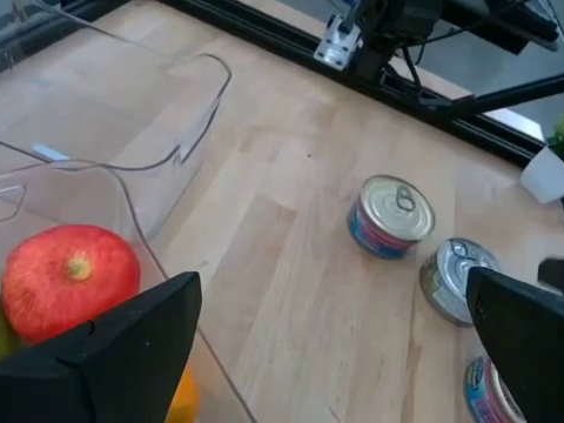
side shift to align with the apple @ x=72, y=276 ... left by 14 cm
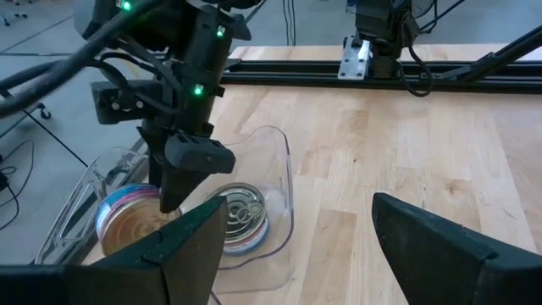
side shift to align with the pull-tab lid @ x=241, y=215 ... left by 5 cm
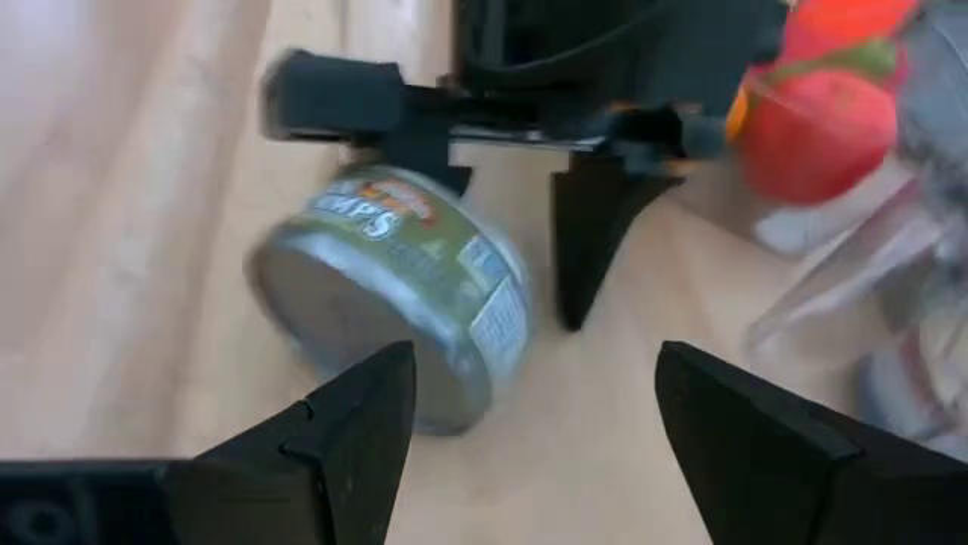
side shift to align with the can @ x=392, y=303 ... left by 3 cm
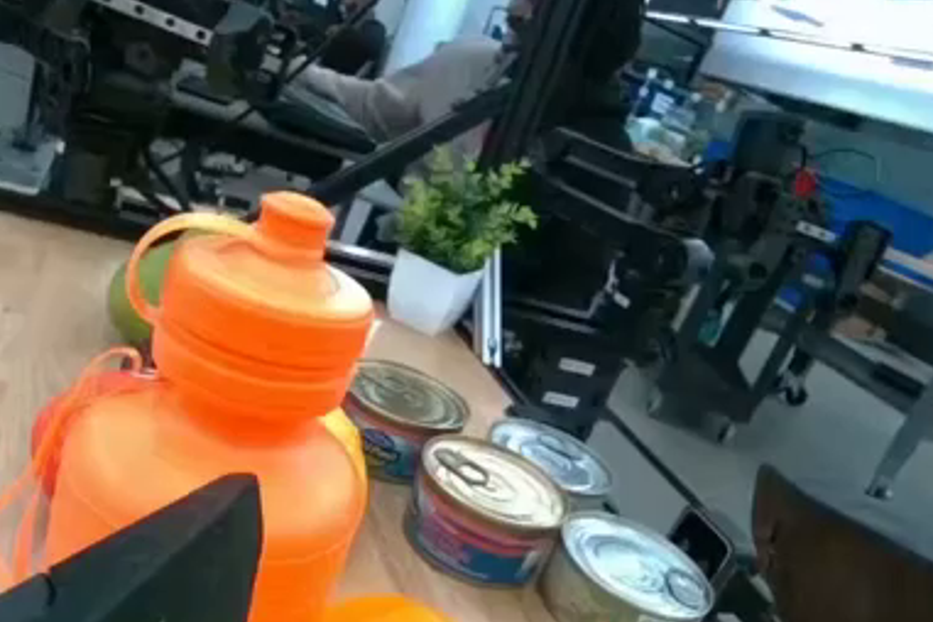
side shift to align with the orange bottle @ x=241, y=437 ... left by 5 cm
